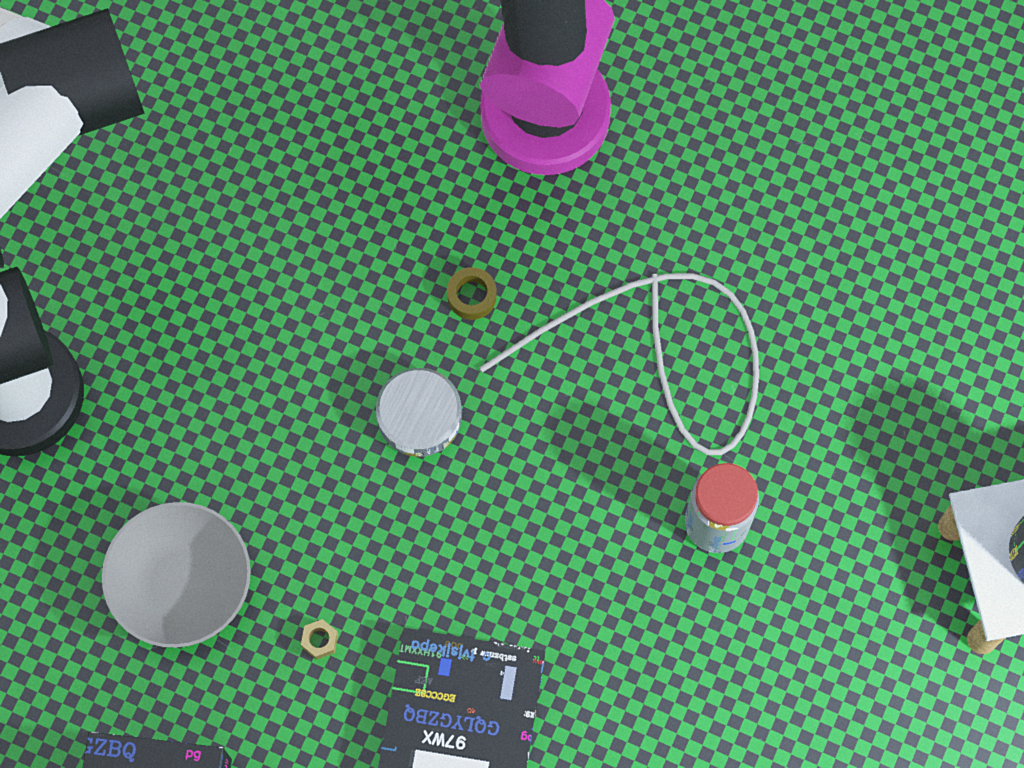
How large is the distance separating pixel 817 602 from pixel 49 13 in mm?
1018

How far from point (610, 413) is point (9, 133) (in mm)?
675

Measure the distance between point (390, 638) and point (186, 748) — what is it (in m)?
0.233

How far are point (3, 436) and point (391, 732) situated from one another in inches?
19.12

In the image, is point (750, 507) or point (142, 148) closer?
point (750, 507)

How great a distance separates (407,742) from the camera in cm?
226.0

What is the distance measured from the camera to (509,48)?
2.288 metres

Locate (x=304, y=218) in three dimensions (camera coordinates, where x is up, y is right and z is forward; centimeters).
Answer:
(17.1, -21.5, 244.9)

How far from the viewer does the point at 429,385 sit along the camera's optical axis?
7.738 feet

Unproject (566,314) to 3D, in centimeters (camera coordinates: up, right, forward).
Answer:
(7.1, 5.6, 241.2)

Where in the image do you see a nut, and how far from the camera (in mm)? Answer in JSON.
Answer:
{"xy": [311, 631], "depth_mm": 2304}

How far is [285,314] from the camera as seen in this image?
7.932 feet

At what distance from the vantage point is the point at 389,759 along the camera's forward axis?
225.5 centimetres

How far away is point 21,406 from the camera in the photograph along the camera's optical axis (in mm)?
2313

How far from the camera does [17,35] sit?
213.0 centimetres

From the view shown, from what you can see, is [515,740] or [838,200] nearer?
[515,740]

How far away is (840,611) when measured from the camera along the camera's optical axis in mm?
2326
